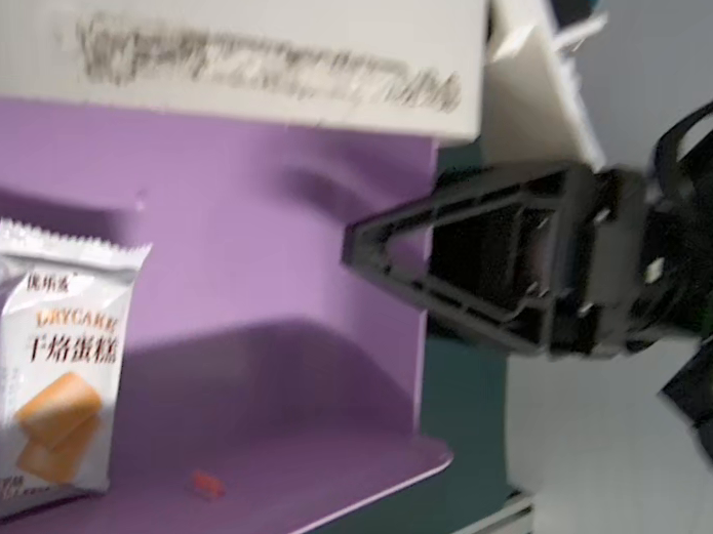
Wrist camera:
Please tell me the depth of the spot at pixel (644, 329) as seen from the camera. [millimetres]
Roughly 294 millimetres from the viewpoint.

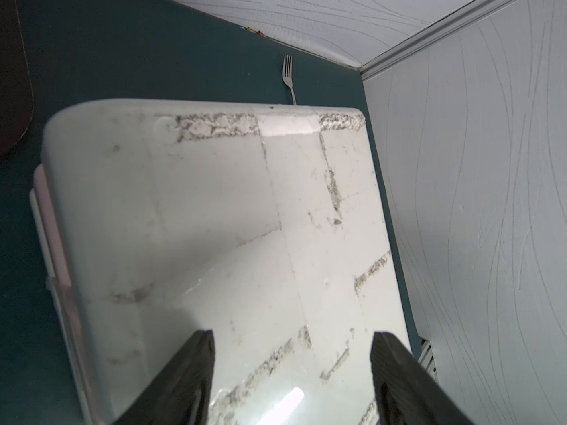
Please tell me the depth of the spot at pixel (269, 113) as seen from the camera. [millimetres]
Roughly 134 millimetres from the viewpoint.

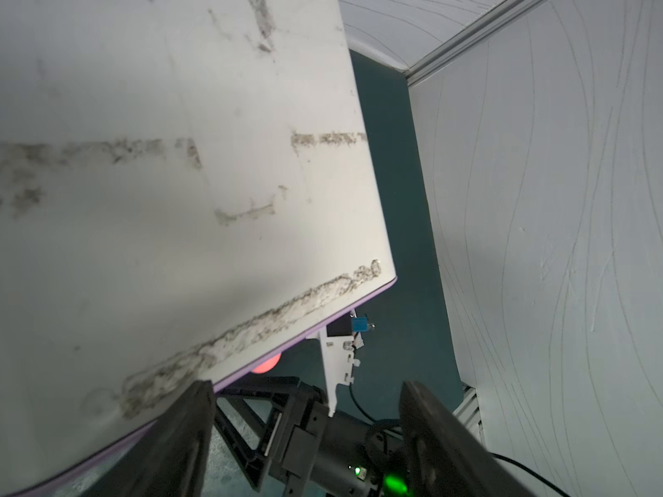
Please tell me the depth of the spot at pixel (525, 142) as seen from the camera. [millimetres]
Roughly 558 millimetres from the viewpoint.

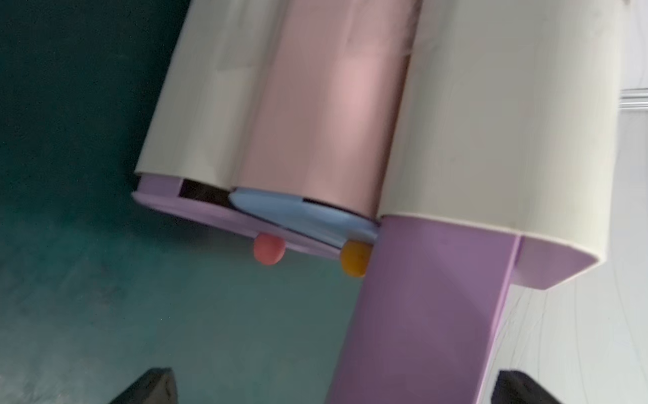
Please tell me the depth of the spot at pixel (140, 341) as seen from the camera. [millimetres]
Roughly 212 millimetres from the viewpoint.

